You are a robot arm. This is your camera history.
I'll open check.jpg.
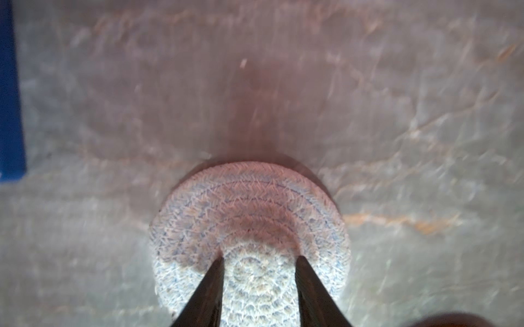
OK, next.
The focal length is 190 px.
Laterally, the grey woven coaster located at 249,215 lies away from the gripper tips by 0.005 m to the left.
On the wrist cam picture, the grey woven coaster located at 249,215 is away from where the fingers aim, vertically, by 0.025 m up.
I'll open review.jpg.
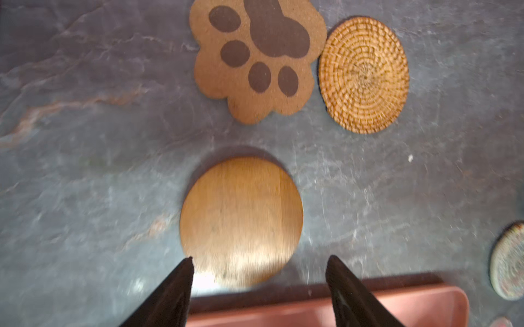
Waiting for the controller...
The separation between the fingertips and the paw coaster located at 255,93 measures 0.126 m.
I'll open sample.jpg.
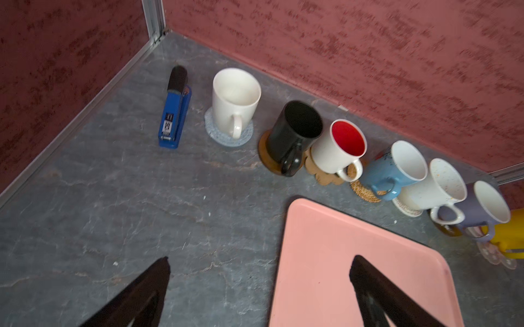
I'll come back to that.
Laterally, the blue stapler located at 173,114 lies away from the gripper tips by 0.152 m to the left.
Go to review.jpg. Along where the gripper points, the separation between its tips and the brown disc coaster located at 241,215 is 0.065 m.
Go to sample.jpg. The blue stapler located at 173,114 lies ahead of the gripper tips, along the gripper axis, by 0.275 m.
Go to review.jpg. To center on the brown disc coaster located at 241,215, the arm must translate left.
